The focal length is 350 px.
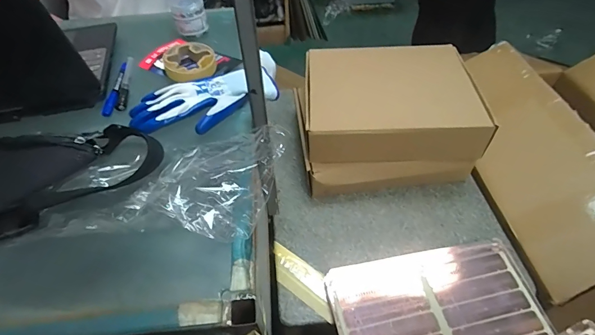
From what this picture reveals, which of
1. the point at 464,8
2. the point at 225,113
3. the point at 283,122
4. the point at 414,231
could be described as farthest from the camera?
the point at 464,8

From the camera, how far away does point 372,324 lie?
52.4 cm

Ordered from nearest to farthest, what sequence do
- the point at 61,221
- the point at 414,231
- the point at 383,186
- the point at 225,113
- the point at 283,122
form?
the point at 61,221, the point at 225,113, the point at 414,231, the point at 383,186, the point at 283,122

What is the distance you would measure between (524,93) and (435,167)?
0.280 metres

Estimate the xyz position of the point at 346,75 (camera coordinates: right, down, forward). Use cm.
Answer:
(9.9, -18.7, 71.0)

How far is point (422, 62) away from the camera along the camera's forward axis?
695mm

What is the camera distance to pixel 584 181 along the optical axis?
61.8 cm

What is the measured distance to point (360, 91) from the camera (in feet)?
2.283

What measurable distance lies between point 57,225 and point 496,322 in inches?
23.33

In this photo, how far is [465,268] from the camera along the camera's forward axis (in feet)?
1.880

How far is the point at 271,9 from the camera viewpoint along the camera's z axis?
194.7 cm

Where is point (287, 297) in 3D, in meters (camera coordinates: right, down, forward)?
(-0.016, 0.211, 0.563)

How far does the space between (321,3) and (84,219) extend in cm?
221.7

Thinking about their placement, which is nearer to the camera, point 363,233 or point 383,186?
point 363,233

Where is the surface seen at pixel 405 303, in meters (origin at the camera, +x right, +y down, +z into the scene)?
(0.167, 0.210, 0.538)

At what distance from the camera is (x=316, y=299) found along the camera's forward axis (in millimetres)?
564

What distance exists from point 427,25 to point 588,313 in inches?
33.85

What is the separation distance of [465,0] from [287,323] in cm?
105.9

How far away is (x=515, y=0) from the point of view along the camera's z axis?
7.212 ft

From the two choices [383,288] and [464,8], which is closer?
[383,288]

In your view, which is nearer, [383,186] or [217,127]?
[217,127]

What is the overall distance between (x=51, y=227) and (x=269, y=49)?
5.939ft

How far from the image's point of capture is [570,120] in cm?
66.5
